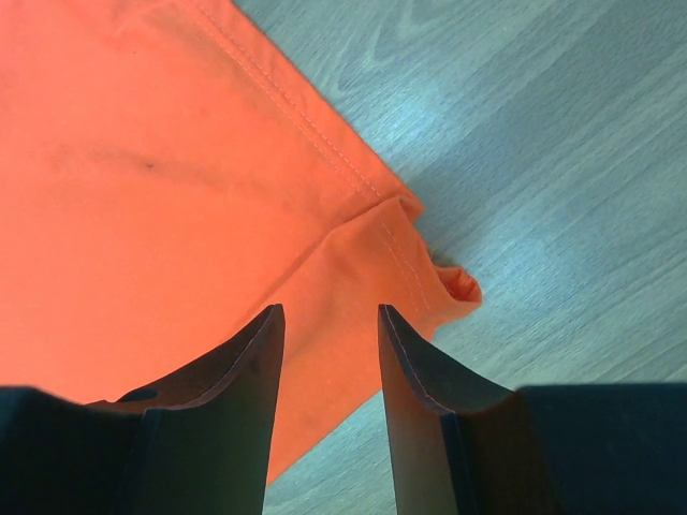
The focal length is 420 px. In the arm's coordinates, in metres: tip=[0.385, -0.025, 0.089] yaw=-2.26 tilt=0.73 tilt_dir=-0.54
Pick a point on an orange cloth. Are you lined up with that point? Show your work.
Orange cloth: pixel (187, 190)
Going straight down, the gripper lands at: (353, 276)
Offset right in the picture ≈ -0.088 m
Offset up in the picture ≈ 0.045 m
Picture right, in the arm's axes = (cos(yaw), sin(yaw)) = (cos(-2.26), sin(-2.26)) = (-0.636, -0.772)
Picture up, in the arm's axes = (-sin(yaw), cos(yaw)) = (0.772, -0.636)
Move = offset right × picture right + offset up × picture up = -0.088 × (-0.636, -0.772) + 0.045 × (0.772, -0.636) = (0.091, 0.039) m
Goal = tip + move = (0.385, -0.025) + (0.091, 0.039) = (0.476, 0.014) m
Distance to move = √(0.091² + 0.039²) = 0.099 m
Lined up (within 0.02 m)? 0.099 ≥ 0.02, so no
